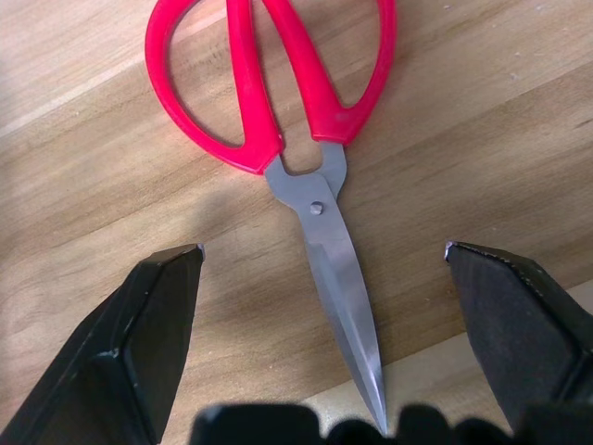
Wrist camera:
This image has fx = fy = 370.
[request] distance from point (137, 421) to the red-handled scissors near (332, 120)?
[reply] As the crow flies, point (137, 421) to the red-handled scissors near (332, 120) is 9.5 cm.
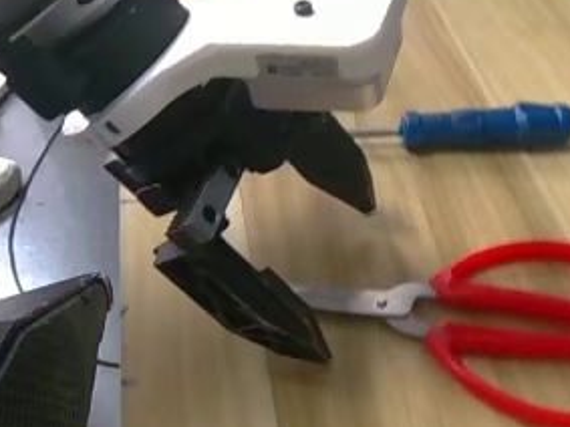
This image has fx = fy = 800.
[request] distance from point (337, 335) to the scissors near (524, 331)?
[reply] As the crow flies, point (337, 335) to the scissors near (524, 331) is 7.1 cm.
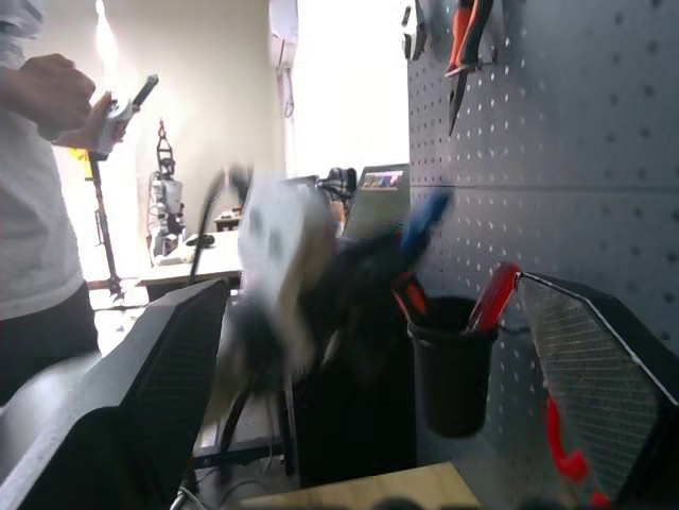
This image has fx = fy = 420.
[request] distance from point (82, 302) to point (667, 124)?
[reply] As the crow flies, point (82, 302) to point (667, 124) is 99.4 cm.
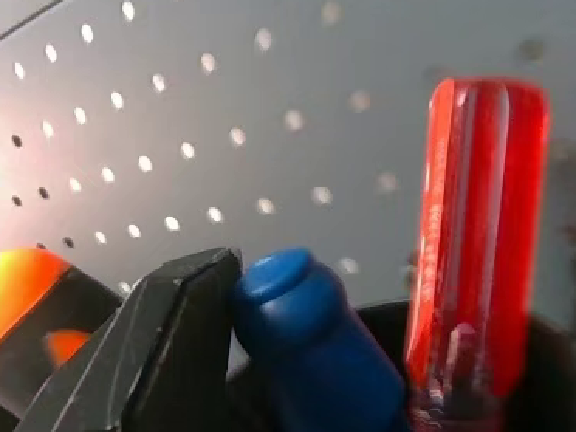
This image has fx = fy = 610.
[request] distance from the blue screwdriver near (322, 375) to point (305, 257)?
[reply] As the crow flies, the blue screwdriver near (322, 375) to point (305, 257) is 1.9 cm.
